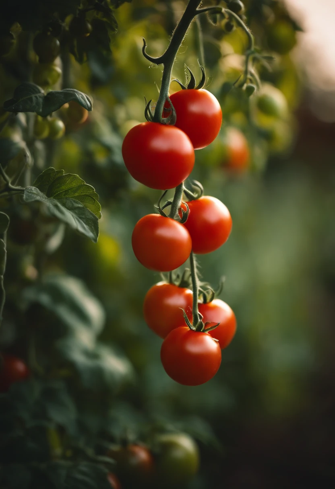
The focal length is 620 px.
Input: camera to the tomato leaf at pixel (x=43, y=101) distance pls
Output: 37.6 cm
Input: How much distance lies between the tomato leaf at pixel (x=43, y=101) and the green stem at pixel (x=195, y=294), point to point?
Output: 14.8 cm
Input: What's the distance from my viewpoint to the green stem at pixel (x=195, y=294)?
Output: 36.9 cm
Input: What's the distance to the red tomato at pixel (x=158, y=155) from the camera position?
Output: 34.2 cm
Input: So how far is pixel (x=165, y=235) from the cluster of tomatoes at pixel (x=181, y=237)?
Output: 1.0 cm
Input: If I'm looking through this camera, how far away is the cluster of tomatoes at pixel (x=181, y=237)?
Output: 35.8 cm
